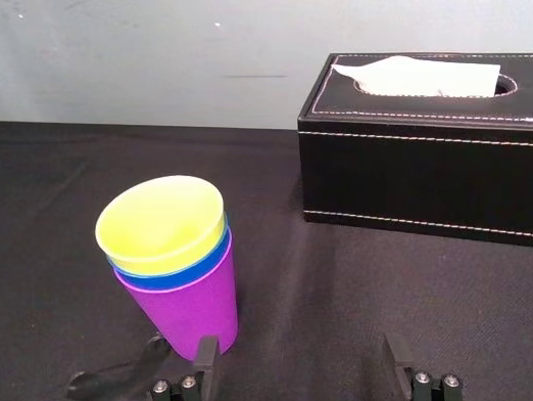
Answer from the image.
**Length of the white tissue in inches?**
Lengthwise, the white tissue comes in at around 4.2 inches.

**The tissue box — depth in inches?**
The z-distance from the camera to the tissue box is 10.1 inches.

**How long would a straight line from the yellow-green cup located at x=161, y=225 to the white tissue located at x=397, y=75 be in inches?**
Between the yellow-green cup located at x=161, y=225 and the white tissue located at x=397, y=75, the distance is 8.0 inches.

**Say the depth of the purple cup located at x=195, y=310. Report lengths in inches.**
The image puts the purple cup located at x=195, y=310 at a depth of 8.2 inches.

